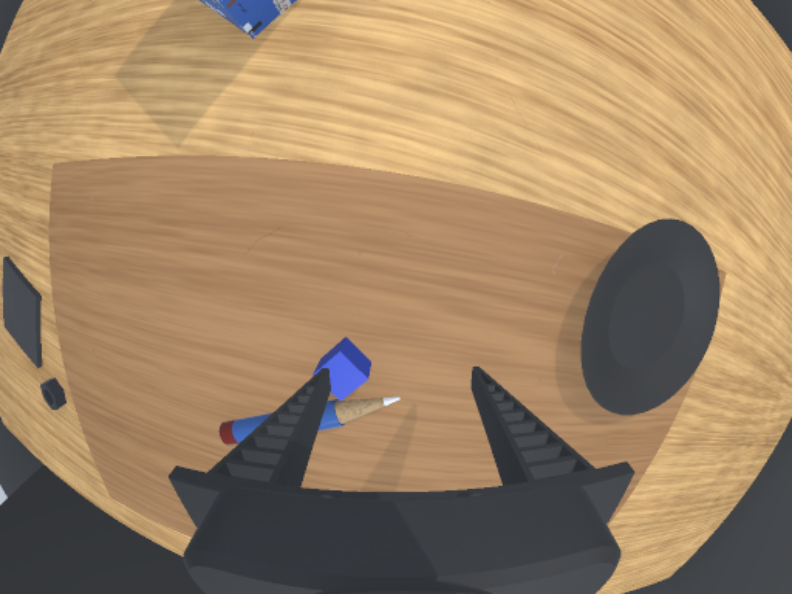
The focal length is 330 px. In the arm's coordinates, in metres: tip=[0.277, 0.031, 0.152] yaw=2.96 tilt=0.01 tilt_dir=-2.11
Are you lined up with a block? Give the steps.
Block: at (345, 368)
Spot straight below the gripper: (399, 337)
Gap right in the picture ≈ -0.031 m
Gap up in the picture ≈ -0.010 m
Picture right, in the arm's axes = (cos(yaw), sin(yaw)) = (cos(2.96), sin(2.96)) = (-0.984, 0.181)
Picture up, in the arm's axes = (-sin(yaw), cos(yaw)) = (-0.181, -0.984)
Move = gap right × picture right + gap up × picture up = -0.031 × (-0.984, 0.181) + (-0.010) × (-0.181, -0.984) = (0.032, 0.004) m
Target = tip + move = (0.277, 0.031) + (0.032, 0.004) = (0.309, 0.035) m
Distance to move = √(0.032² + 0.004²) = 0.032 m
Lined up (within 0.02 m)? 0.032 ≥ 0.02, so no
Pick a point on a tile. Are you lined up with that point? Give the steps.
Tile: at (27, 311)
Spot straight below the gripper: (399, 337)
Gap right in the picture ≈ -0.399 m
Gap up in the picture ≈ 0.018 m
Picture right, in the arm's axes = (cos(yaw), sin(yaw)) = (cos(2.96), sin(2.96)) = (-0.984, 0.181)
Picture up, in the arm's axes = (-sin(yaw), cos(yaw)) = (-0.181, -0.984)
Move = gap right × picture right + gap up × picture up = -0.399 × (-0.984, 0.181) + 0.018 × (-0.181, -0.984) = (0.389, -0.090) m
Target = tip + move = (0.277, 0.031) + (0.389, -0.090) = (0.666, -0.059) m
Distance to move = √(0.389² + (-0.090)²) = 0.399 m
Lined up (within 0.02 m)? 0.399 ≥ 0.02, so no
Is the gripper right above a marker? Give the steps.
Marker: at (330, 418)
Spot straight below the gripper: (399, 337)
Gap right in the picture ≈ -0.045 m
Gap up in the picture ≈ -0.048 m
Picture right, in the arm's axes = (cos(yaw), sin(yaw)) = (cos(2.96), sin(2.96)) = (-0.984, 0.181)
Picture up, in the arm's axes = (-sin(yaw), cos(yaw)) = (-0.181, -0.984)
Move = gap right × picture right + gap up × picture up = -0.045 × (-0.984, 0.181) + (-0.048) × (-0.181, -0.984) = (0.053, 0.039) m
Target = tip + move = (0.277, 0.031) + (0.053, 0.039) = (0.330, 0.070) m
Distance to move = √(0.053² + 0.039²) = 0.066 m
Lined up (within 0.02 m)? 0.066 ≥ 0.02, so no
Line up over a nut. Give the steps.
Nut: at (56, 393)
Spot straight below the gripper: (399, 337)
Gap right in the picture ≈ -0.374 m
Gap up in the picture ≈ -0.074 m
Picture right, in the arm's axes = (cos(yaw), sin(yaw)) = (cos(2.96), sin(2.96)) = (-0.984, 0.181)
Picture up, in the arm's axes = (-sin(yaw), cos(yaw)) = (-0.181, -0.984)
Move = gap right × picture right + gap up × picture up = -0.374 × (-0.984, 0.181) + (-0.074) × (-0.181, -0.984) = (0.381, 0.005) m
Target = tip + move = (0.277, 0.031) + (0.381, 0.005) = (0.658, 0.036) m
Distance to move = √(0.381² + 0.005²) = 0.381 m
Already lined up (within 0.02 m)? 0.381 ≥ 0.02, so no
